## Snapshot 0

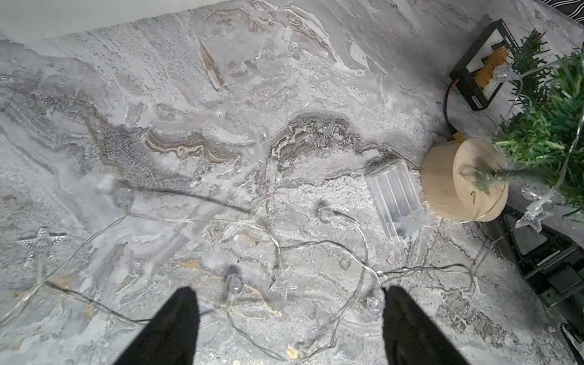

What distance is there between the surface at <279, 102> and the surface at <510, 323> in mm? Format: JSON {"value_mm": 412}
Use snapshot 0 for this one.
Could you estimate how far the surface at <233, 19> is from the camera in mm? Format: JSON {"value_mm": 322}
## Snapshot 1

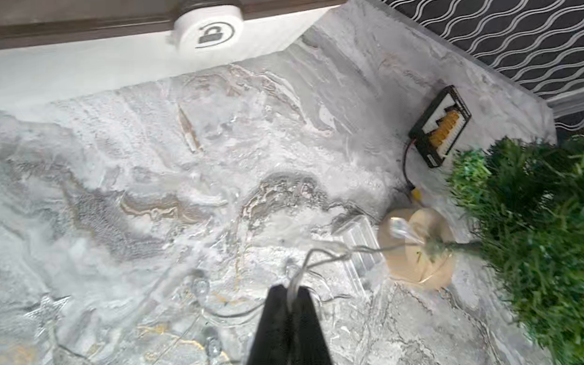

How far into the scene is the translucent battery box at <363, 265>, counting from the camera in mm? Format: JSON {"value_mm": 394}
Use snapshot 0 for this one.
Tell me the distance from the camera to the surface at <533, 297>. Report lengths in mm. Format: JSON {"value_mm": 473}
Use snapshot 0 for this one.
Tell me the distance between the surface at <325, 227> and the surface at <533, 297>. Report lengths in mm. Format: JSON {"value_mm": 344}
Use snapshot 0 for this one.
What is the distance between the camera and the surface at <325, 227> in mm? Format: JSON {"value_mm": 353}
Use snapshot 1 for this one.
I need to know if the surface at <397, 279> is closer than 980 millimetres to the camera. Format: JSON {"value": true}
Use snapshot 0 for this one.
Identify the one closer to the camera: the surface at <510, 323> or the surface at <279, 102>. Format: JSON {"value": "surface at <279, 102>"}
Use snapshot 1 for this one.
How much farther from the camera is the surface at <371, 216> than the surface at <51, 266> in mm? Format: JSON {"value_mm": 168}
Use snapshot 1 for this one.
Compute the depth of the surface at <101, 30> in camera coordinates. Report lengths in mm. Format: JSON {"value_mm": 184}
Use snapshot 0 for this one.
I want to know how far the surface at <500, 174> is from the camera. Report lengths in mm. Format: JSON {"value_mm": 356}
